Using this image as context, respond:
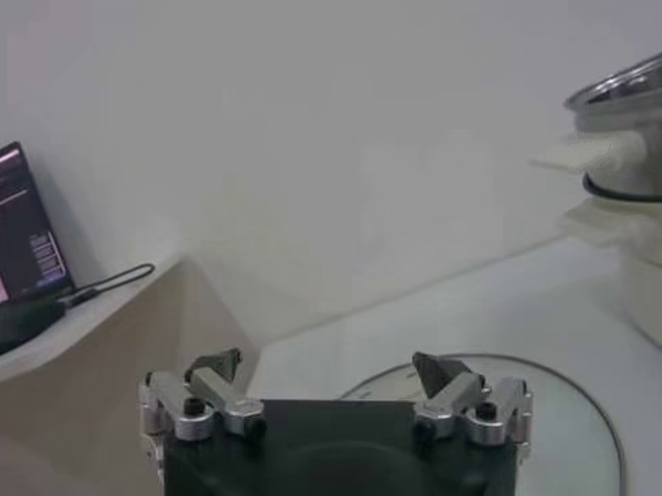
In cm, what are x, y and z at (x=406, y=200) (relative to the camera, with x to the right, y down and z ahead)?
(11.3, -7.2, 67.5)

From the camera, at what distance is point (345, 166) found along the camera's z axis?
0.67 metres

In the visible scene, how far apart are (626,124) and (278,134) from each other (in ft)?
1.52

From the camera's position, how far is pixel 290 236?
70.5 cm

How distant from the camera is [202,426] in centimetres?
14.1

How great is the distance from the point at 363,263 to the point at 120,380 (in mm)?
501

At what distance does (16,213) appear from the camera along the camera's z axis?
703 millimetres

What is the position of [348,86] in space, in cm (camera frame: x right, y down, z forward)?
(2.4, -23.1, 63.9)

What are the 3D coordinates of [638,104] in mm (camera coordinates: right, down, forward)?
(197, -92, 291)

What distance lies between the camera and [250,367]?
0.75 metres

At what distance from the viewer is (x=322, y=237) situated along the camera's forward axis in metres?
0.70

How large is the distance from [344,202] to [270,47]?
0.816 ft

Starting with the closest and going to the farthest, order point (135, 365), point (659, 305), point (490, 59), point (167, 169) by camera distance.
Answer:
point (659, 305) < point (490, 59) < point (167, 169) < point (135, 365)

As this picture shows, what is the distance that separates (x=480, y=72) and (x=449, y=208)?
193 millimetres

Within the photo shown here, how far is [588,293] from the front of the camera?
0.51m

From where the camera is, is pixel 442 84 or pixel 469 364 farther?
pixel 442 84

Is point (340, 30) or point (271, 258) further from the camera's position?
point (271, 258)

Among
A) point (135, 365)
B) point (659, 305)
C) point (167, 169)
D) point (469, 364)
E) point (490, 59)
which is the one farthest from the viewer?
point (135, 365)

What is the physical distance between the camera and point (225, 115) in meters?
0.66

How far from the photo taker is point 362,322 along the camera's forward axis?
67.4 cm

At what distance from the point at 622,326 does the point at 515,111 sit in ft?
1.08
